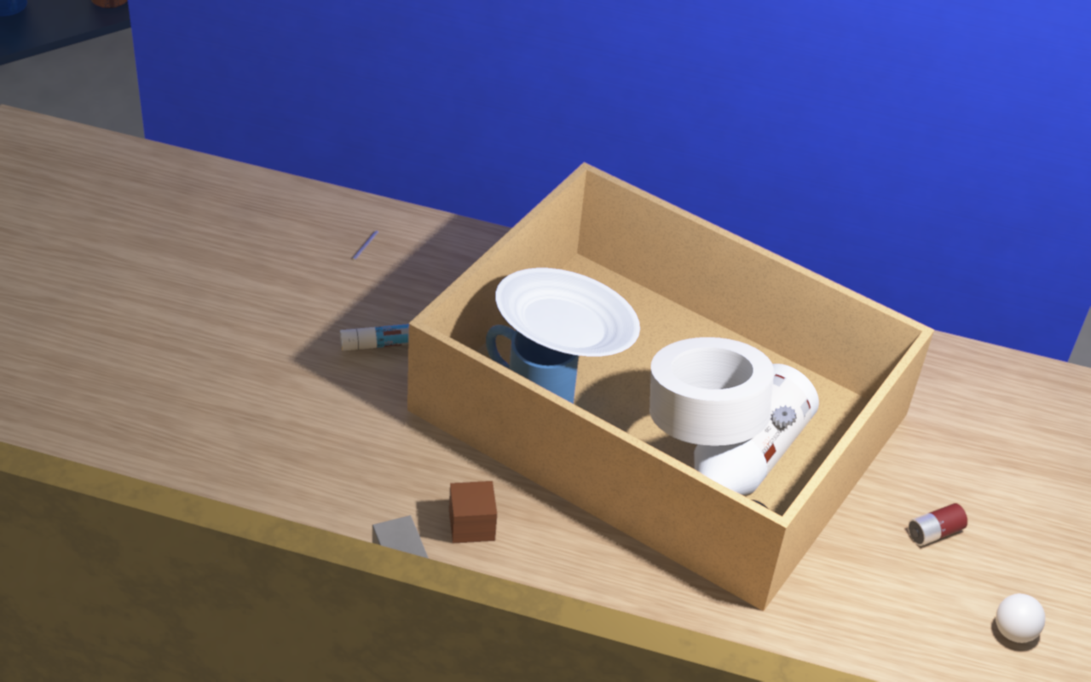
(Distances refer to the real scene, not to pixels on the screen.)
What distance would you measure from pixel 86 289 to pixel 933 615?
2.964 feet

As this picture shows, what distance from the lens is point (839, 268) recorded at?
223.7cm

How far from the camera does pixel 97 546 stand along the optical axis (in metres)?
1.016

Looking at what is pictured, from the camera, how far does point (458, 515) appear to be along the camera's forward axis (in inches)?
61.01

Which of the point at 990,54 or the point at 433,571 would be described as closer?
the point at 433,571

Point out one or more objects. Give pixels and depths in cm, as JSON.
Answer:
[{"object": "battery", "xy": [938, 523], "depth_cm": 160.1}]

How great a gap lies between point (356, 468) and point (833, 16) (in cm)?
79.4

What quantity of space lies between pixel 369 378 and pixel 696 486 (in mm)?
386

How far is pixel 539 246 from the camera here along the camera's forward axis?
1763mm

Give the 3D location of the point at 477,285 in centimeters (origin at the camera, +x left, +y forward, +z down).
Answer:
(6.6, 167.6, -5.4)

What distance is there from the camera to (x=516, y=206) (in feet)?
7.611

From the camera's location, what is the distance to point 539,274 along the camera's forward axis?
1.693 m

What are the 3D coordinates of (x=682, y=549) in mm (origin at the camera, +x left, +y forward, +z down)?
(-124, 1563, 189)

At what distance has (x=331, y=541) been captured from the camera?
0.971m

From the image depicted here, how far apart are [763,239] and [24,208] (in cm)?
92.8

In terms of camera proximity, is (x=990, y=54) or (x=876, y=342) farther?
(x=990, y=54)

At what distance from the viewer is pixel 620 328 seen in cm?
165.9

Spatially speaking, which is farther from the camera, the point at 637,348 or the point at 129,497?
the point at 637,348
